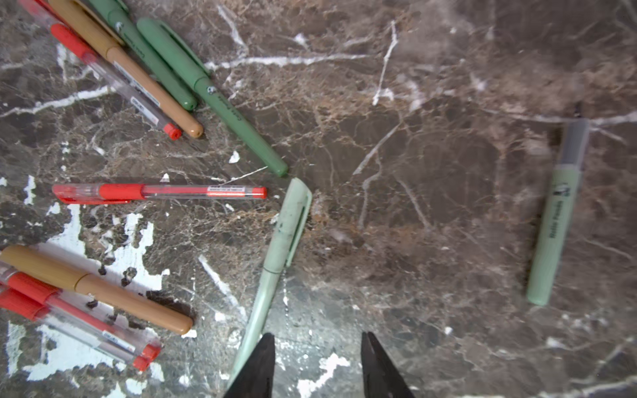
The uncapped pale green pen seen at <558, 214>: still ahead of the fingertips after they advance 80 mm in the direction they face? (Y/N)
N
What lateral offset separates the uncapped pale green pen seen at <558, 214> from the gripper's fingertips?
Best guess: 143 mm right.
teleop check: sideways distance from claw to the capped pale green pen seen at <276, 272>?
Probably 31 mm left.
